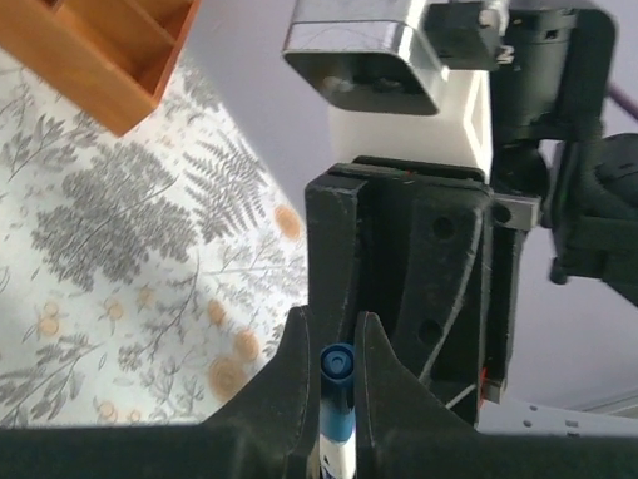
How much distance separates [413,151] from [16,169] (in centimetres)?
27.8

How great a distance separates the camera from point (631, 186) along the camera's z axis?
0.760ft

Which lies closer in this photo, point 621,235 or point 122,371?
point 621,235

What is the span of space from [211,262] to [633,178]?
330mm

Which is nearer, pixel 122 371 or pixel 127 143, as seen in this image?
pixel 122 371

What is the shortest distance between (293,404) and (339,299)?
10.2 centimetres

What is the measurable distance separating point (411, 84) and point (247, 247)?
36.9 centimetres

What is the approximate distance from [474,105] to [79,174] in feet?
1.006

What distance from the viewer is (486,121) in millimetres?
182

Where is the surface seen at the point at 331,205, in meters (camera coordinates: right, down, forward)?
(0.005, -0.012, 0.183)

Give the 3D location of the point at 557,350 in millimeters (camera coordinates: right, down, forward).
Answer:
(302, 141, 660)

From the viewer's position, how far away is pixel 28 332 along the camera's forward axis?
31.3cm

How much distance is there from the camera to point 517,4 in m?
0.210

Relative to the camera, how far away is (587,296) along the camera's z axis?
62.4 cm

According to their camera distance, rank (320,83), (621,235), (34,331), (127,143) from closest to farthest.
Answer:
(320,83) < (621,235) < (34,331) < (127,143)

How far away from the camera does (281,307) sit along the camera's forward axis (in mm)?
517

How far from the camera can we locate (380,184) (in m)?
0.183

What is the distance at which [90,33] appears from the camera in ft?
1.483

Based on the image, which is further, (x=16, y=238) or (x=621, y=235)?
(x=16, y=238)

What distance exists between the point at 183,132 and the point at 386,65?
15.33 inches

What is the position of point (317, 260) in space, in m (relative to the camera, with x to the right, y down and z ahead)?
(0.000, 0.007, 0.189)

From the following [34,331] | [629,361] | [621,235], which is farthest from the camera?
[629,361]

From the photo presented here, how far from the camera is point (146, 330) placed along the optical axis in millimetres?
378
